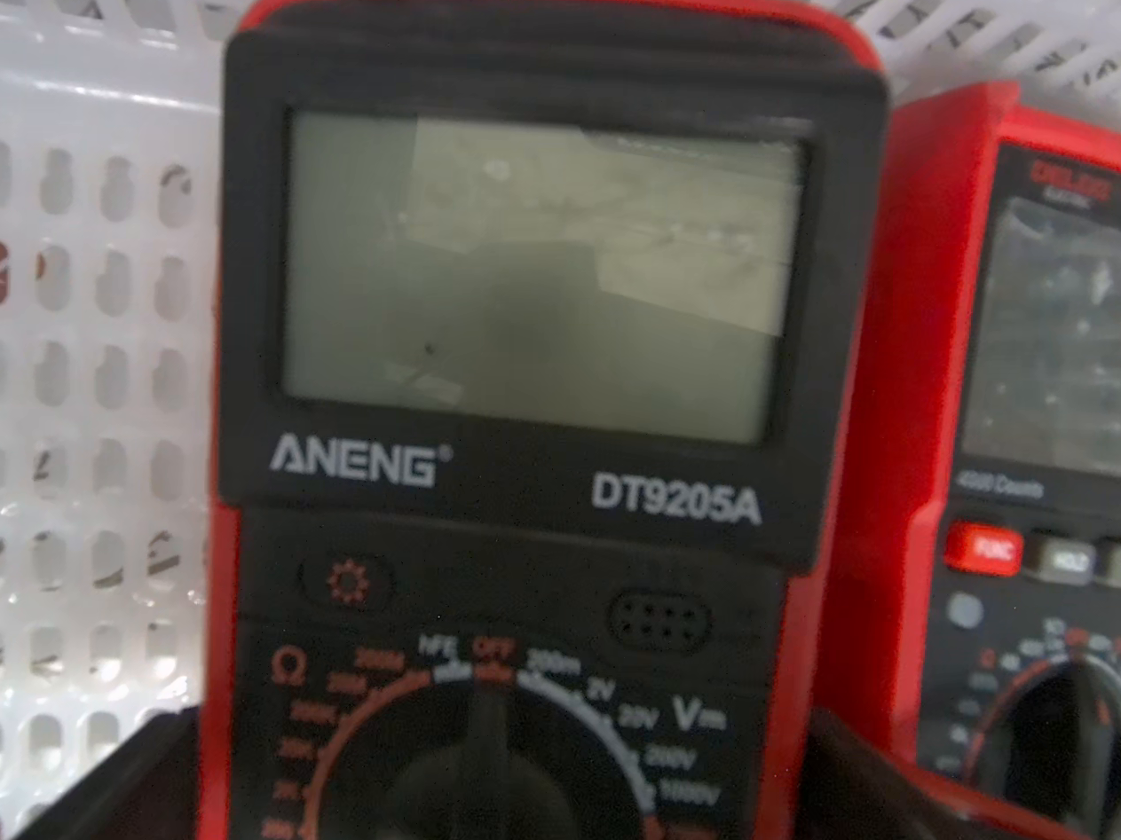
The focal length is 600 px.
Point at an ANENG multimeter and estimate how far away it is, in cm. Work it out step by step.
Pixel: (548, 189)
Opposite edges: (215, 448), (834, 471)
Span in pixels = √((834 - 215)² + (471 - 448)²) = 619 px
True span ≈ 7.4 cm
Depth = focal length × true span / span in pixels = 600 × 7.4 / 619 = 7.2 cm
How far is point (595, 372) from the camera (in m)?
0.070
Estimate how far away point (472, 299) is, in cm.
7.0
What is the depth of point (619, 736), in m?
0.074
